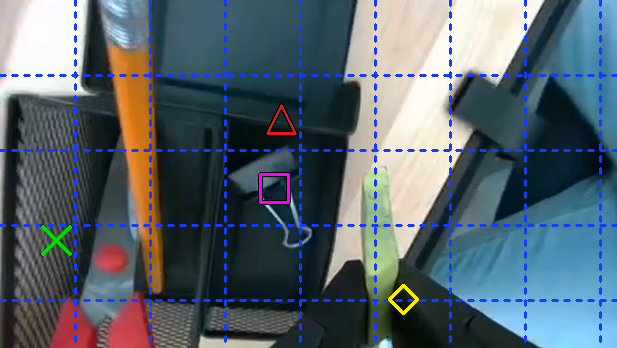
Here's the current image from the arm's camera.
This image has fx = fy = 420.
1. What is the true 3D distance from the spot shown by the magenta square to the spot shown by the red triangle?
0.037m
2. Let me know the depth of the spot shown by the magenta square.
0.222m
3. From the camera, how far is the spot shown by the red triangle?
0.211m
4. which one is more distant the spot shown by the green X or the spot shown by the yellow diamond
The spot shown by the green X
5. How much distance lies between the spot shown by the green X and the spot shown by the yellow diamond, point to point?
0.192m
